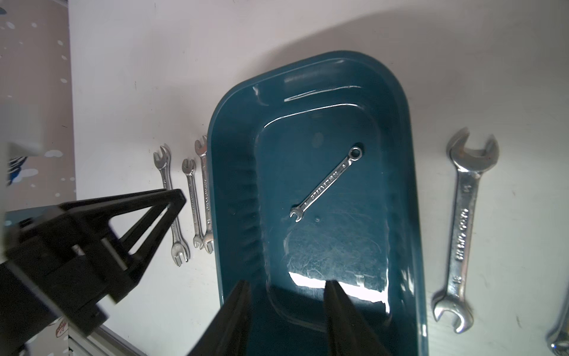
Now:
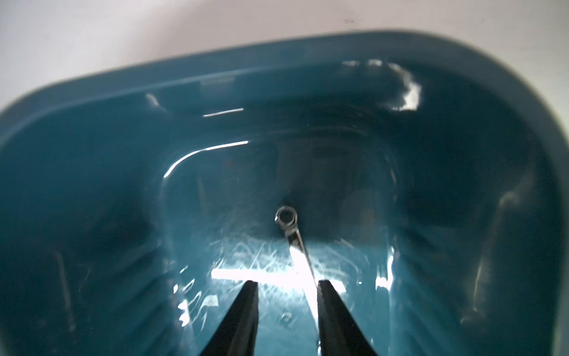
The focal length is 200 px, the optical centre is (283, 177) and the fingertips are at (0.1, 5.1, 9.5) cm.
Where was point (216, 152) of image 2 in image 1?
[284, 119]
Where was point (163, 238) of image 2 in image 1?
[255, 165]
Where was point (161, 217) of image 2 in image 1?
[255, 153]
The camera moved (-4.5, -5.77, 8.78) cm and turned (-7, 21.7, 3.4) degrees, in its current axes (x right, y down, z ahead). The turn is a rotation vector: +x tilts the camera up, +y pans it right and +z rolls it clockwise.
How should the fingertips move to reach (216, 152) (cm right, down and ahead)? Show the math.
Same point in image 1: (284, 119)
Lens distortion: small, but non-square pixels can throw off triangulation
Depth by eye ≈ 10.5 cm
Right of the camera = (x − centre x) × depth / focal length = (216 − 283) × 10.5 / 200 = -3.5 cm
Down from the camera = (y − centre y) × depth / focal length = (152 − 177) × 10.5 / 200 = -1.3 cm
Offset = (right, down, depth) − fingertips = (-3.5, -1.3, 10.5) − (0.1, 5.1, 9.5) = (-3.6, -6.4, 1.0) cm
Is that point where the fingertips would close? no
